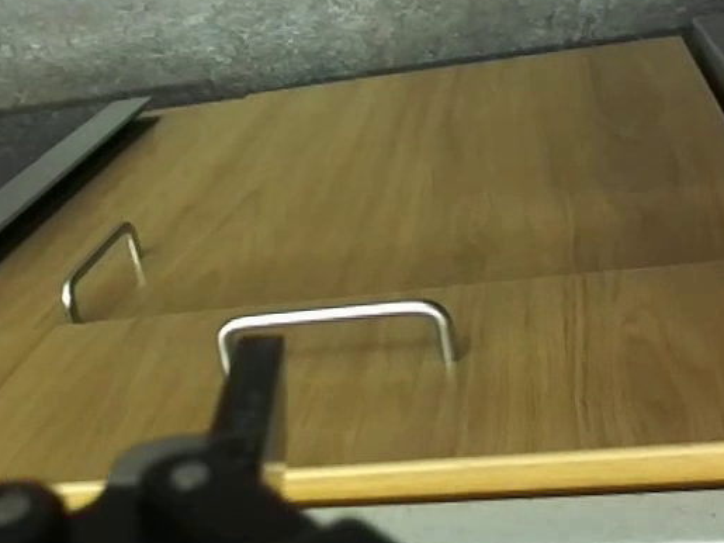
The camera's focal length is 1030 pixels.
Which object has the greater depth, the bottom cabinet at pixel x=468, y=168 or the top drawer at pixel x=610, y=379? The bottom cabinet
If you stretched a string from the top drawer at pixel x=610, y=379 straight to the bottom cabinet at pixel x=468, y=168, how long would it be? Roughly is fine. Approximately 38 cm
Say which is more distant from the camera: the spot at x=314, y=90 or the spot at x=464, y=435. The spot at x=314, y=90
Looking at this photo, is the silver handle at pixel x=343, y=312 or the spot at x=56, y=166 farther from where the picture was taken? The spot at x=56, y=166
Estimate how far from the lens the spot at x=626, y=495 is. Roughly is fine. Approximately 37 cm
